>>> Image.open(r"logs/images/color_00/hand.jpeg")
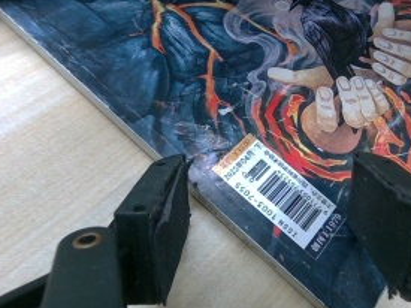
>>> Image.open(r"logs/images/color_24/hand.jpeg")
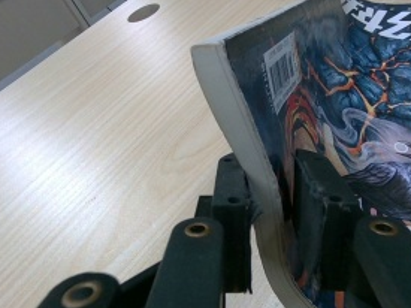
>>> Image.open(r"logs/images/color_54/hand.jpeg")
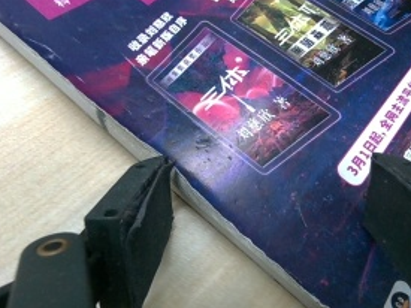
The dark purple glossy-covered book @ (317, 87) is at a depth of 111 millimeters.
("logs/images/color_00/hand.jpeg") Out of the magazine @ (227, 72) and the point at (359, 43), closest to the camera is the magazine @ (227, 72).
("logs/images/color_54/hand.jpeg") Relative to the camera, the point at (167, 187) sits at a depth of 90 millimeters.
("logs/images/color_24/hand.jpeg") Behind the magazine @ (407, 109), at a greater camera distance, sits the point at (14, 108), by 217 millimeters.
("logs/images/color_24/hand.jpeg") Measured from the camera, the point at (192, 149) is 238 millimeters away.
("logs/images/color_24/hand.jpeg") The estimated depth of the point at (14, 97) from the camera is 421 millimeters.
